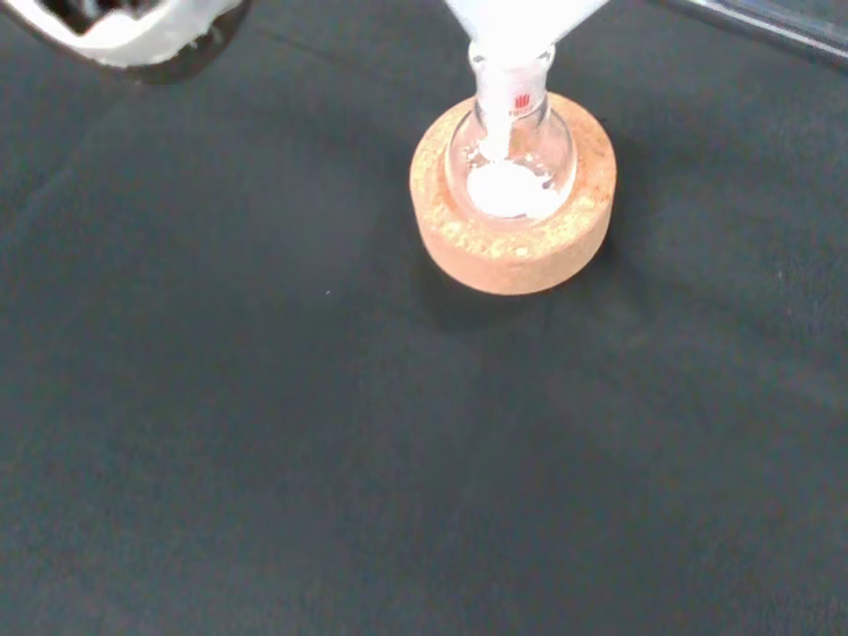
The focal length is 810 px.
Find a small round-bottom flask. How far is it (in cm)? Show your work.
Location: (510, 159)
Endpoints: (453, 134), (572, 138)
Size in the image = sqrt((572 - 453)^2 + (138 - 134)^2) = 119 px
Actual size ≈ 4.4 cm
Distance from the camera = focal length * actual size / size in the image = 810 * 4.4 / 119 = 29.9 cm
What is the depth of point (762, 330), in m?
0.303
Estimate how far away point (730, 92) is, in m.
0.349
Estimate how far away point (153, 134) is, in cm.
37.2
